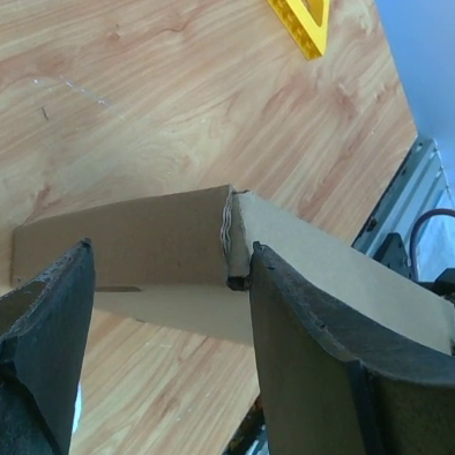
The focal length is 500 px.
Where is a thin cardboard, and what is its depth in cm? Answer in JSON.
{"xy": [171, 241], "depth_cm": 17.9}
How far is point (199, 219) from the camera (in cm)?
17.2
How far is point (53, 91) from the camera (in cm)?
26.4
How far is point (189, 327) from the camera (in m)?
0.258
